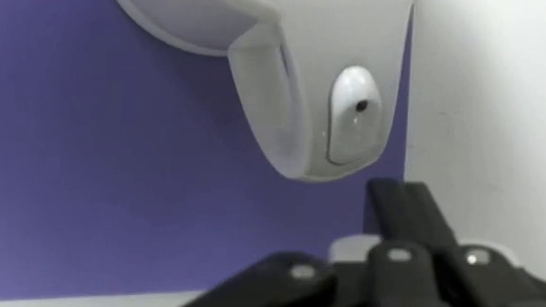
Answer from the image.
more remote of point <466, 230> and point <14, 255> ... point <466, 230>
point <530, 59> depth (from camera) (inches) ... 17.3
proximity winner point <101, 230> vs point <448, 285> ... point <448, 285>
farther object (point <460, 76> | point <232, 36>) ... point <460, 76>
point <530, 59> distance from point <466, 230> (inches) ... 4.6
real distance point <101, 230> to point <14, 255> (inches) ... 1.8
measured distance point <232, 36> to point <460, 76> (inches) ... 7.3
